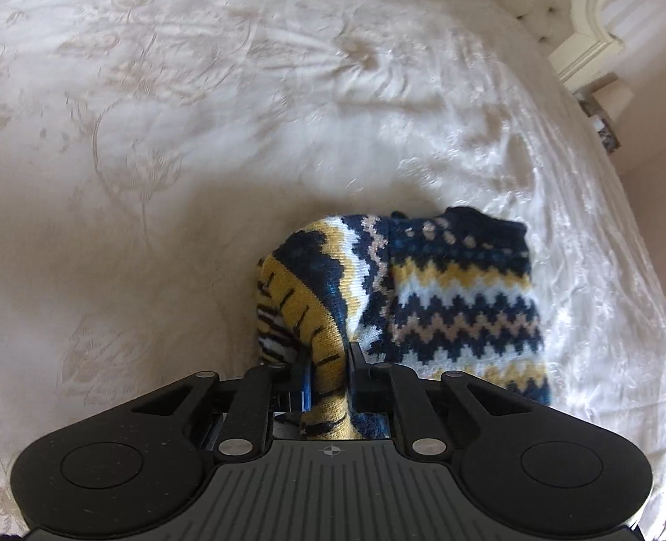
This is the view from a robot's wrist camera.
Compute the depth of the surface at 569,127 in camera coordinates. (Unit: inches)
31.6 in
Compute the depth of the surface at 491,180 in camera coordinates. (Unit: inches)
13.3 in
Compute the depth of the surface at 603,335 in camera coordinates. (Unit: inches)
14.5 in
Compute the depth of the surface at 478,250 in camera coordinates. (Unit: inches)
8.8 in
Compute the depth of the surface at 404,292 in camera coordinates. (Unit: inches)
7.3 in
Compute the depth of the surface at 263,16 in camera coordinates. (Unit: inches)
10.5 in
